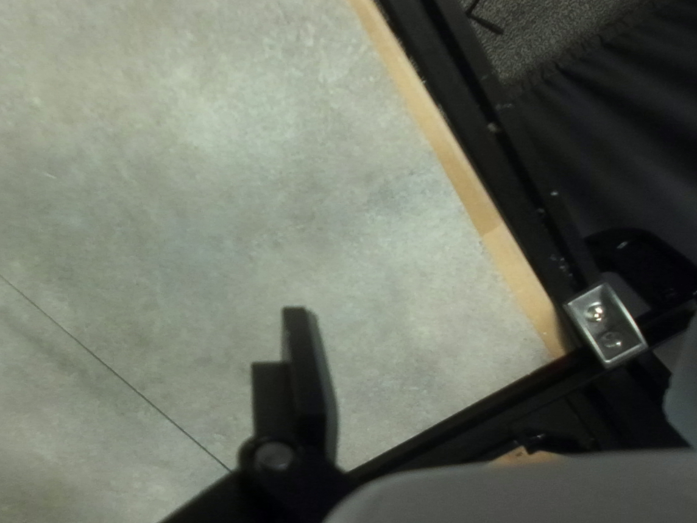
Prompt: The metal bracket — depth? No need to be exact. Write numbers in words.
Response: two hundred eighty-two millimetres

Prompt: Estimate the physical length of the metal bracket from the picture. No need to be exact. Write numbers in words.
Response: thirty-four millimetres

